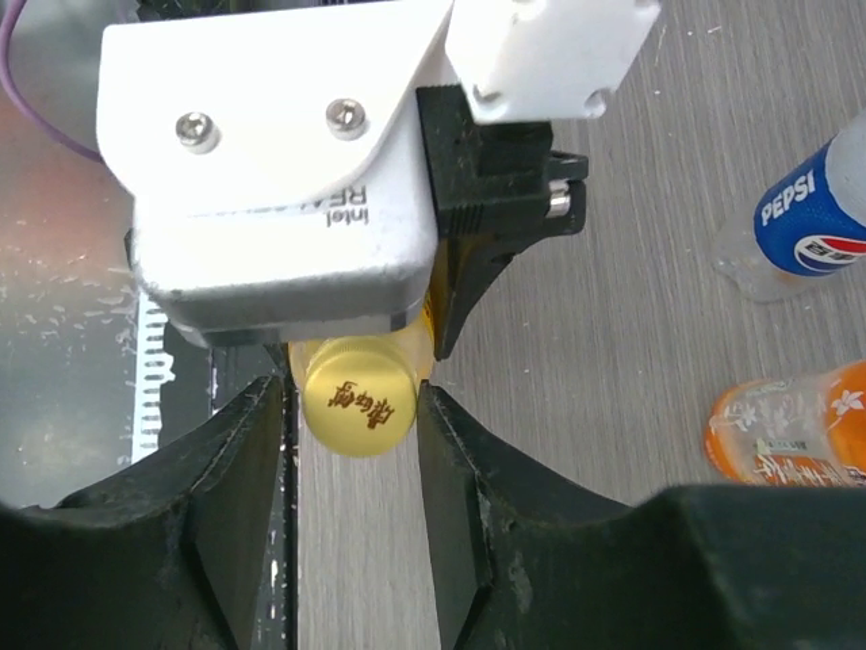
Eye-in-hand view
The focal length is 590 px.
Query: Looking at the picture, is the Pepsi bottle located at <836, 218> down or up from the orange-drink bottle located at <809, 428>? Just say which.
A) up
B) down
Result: A
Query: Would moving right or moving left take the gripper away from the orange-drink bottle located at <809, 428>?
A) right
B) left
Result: B
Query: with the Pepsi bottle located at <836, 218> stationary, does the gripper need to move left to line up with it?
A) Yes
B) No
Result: B
